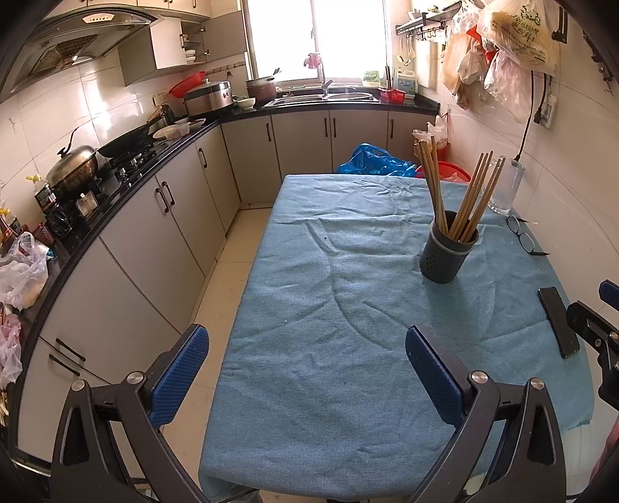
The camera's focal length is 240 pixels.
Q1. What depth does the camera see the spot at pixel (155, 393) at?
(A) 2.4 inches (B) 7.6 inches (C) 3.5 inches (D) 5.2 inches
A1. A

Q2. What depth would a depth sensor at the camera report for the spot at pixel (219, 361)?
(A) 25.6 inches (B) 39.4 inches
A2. B

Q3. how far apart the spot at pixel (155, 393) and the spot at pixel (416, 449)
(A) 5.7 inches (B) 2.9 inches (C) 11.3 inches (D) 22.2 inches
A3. C

